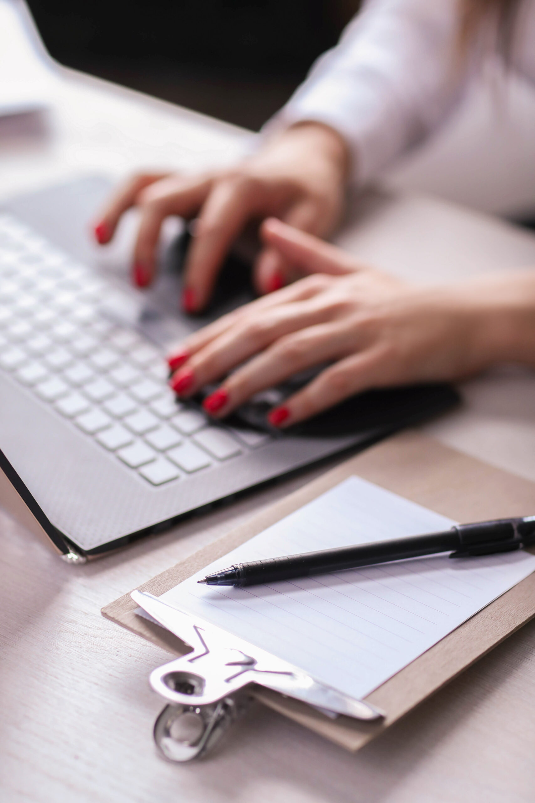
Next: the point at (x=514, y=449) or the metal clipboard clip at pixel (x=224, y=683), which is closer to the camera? metal clipboard clip at pixel (x=224, y=683)
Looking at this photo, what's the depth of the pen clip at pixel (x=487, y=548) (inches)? 16.3
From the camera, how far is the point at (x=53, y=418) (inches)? 18.9
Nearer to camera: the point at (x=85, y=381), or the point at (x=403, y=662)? point at (x=403, y=662)
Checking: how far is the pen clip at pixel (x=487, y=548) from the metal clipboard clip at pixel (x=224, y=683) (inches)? 4.7
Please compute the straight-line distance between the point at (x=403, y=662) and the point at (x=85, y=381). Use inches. 8.4
